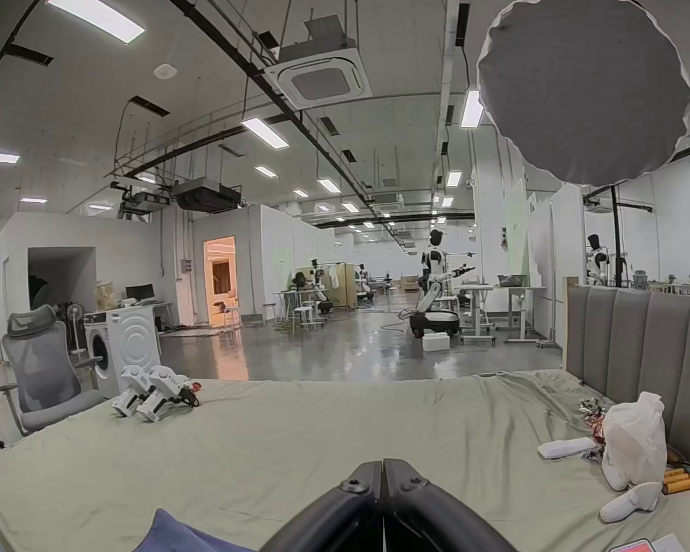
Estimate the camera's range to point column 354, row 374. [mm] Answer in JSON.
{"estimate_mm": 2945}
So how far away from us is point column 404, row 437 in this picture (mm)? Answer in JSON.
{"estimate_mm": 682}
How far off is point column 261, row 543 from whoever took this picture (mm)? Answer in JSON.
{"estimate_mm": 355}
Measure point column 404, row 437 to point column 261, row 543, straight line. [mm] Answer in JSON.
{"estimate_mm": 442}
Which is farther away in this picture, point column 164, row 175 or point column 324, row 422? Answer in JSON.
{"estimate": "point column 164, row 175"}
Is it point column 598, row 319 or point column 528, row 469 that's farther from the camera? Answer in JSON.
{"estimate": "point column 598, row 319"}
